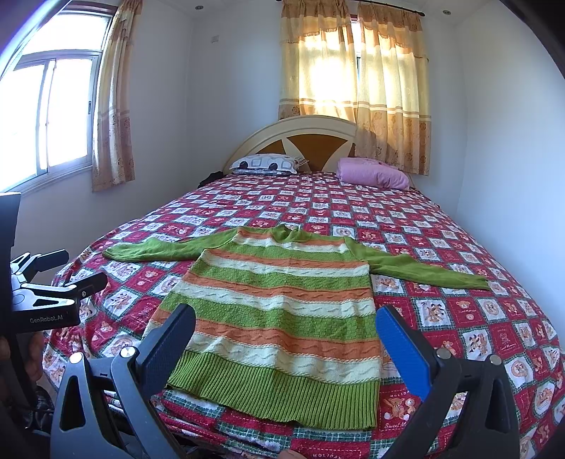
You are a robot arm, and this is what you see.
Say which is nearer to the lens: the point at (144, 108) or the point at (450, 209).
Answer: The point at (144, 108), I think.
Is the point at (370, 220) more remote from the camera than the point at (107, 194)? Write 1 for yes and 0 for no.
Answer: 0
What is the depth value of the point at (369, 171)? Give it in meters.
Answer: Estimated at 1.43 m.
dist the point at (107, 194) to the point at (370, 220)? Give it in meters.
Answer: Estimated: 1.73 m.
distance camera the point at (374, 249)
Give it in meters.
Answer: About 0.59 m from the camera.
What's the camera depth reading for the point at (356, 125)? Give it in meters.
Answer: Estimated at 1.67 m.
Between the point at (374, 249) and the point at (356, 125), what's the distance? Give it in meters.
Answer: That's roughly 1.57 m.
